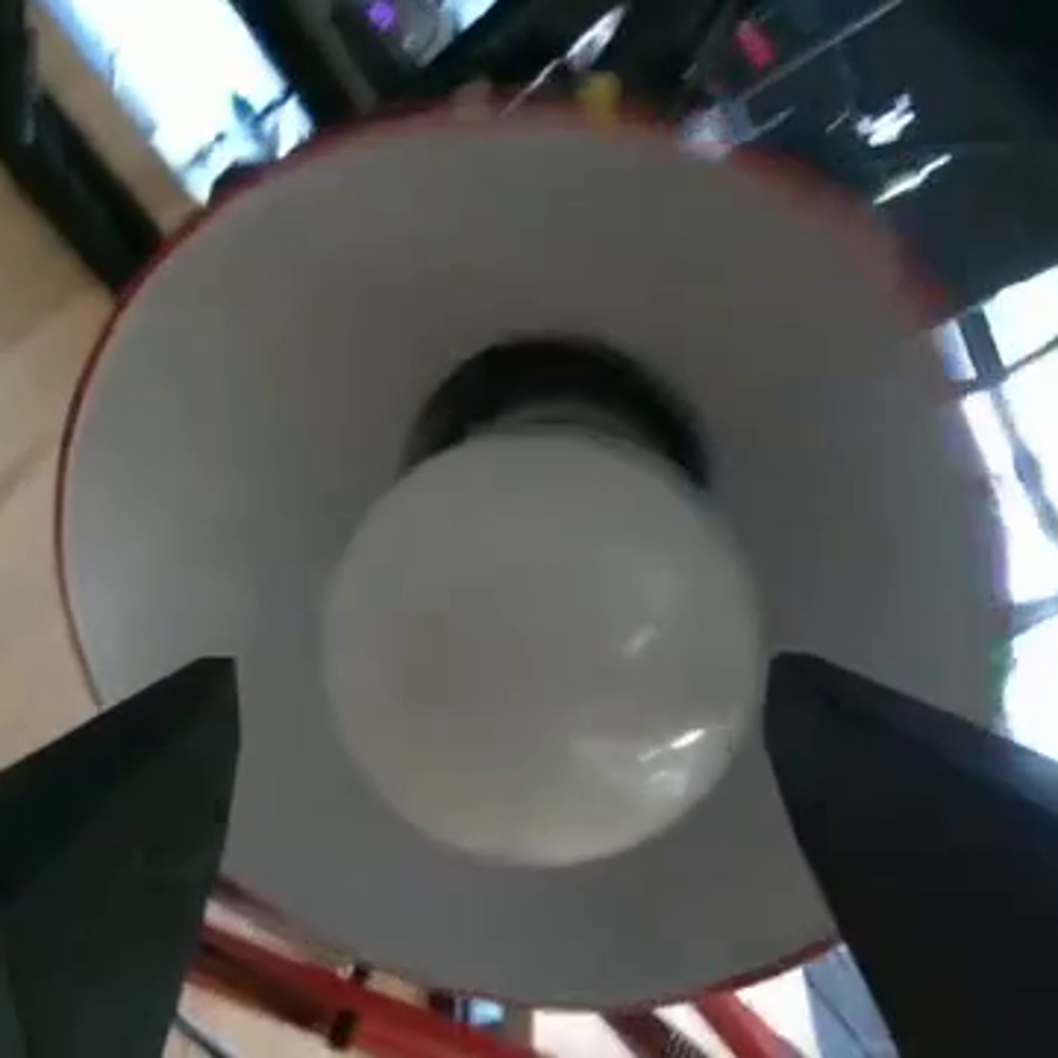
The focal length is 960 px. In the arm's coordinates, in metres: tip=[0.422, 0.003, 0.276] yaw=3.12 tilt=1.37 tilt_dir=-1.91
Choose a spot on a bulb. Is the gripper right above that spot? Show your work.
Bulb: at (548, 668)
Where the gripper would land: (397, 740)
Error right in the image ≈ 0.005 m
Error up in the image ≈ 0.006 m
Image right, in the arm's axes = (cos(yaw), sin(yaw)) = (cos(3.12), sin(3.12)) = (-1.000, 0.022)
Image up, in the arm's axes = (-sin(yaw), cos(yaw)) = (-0.022, -1.000)
Move = error right · image right + error up · image up = 0.005 · (-1.000, 0.022) + 0.006 · (-0.022, -1.000) = (-0.005, -0.006) m
New position = tip + move = (0.422, 0.003) + (-0.005, -0.006) = (0.417, -0.003) m
Distance to move = √((-0.005)² + (-0.006)²) = 0.008 m
Lined up (within 0.02 m)? 0.008 < 0.02, so yes
